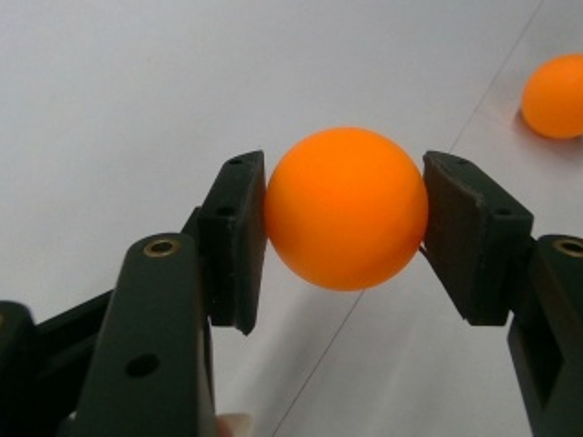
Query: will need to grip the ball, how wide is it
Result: Roughly 40 mm.
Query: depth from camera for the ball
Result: Roughly 89 mm.
